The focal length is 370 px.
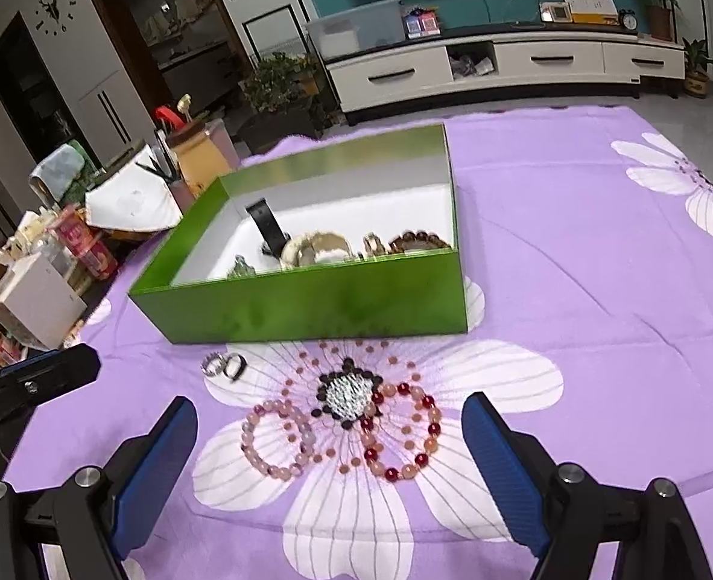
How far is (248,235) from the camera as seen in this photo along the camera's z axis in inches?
17.03

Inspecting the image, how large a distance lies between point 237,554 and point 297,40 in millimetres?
2292

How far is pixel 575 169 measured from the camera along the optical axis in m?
0.349

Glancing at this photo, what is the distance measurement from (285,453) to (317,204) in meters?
0.294

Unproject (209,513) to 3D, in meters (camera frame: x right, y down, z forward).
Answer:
(-0.095, 0.148, 0.199)

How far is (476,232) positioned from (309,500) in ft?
0.838

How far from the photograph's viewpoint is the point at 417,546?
0.521 ft

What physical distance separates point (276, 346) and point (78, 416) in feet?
0.805

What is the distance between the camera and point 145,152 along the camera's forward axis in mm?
538

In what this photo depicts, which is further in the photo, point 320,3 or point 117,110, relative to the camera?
point 117,110

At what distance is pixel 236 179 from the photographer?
16.53 inches

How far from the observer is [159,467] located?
0.259ft

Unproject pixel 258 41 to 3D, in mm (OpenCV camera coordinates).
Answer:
(-555, -1485, 1792)

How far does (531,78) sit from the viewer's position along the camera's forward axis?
1.494 m

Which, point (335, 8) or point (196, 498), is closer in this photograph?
point (196, 498)

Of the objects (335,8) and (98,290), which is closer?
(98,290)

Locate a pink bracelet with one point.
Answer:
(280,443)

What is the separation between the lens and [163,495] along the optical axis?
0.078m
